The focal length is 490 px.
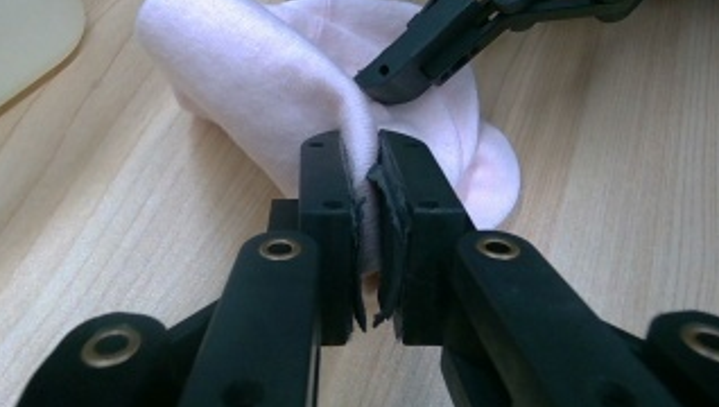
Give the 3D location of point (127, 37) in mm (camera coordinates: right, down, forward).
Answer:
(-85, -61, 170)

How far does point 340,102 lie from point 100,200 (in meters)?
0.09

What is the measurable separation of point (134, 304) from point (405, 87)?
9.2 centimetres

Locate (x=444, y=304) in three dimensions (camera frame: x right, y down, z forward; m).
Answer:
(0.012, 0.015, 0.075)

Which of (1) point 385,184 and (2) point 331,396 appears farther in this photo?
(2) point 331,396

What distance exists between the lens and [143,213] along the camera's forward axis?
0.14 m

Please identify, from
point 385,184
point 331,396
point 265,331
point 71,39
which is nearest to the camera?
point 265,331

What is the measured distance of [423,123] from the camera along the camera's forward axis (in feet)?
0.47

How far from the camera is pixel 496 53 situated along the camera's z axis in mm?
185

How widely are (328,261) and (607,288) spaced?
0.10m

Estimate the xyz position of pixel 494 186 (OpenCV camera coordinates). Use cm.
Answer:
(3.9, -0.5, 14.5)

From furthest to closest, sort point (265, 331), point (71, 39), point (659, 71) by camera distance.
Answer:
point (659, 71), point (71, 39), point (265, 331)

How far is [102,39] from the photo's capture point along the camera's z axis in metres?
0.17

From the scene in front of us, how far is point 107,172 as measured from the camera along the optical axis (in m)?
0.14

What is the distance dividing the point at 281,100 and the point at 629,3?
8.6cm

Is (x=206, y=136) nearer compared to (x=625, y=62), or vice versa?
(x=206, y=136)

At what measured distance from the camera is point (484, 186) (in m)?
0.14

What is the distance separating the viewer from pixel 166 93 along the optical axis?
0.519 ft

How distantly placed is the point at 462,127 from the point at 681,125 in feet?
0.28

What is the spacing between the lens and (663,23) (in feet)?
0.67

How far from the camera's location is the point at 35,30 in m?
0.14

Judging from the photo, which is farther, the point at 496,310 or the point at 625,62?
the point at 625,62

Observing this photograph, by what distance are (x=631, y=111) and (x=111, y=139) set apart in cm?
17.5
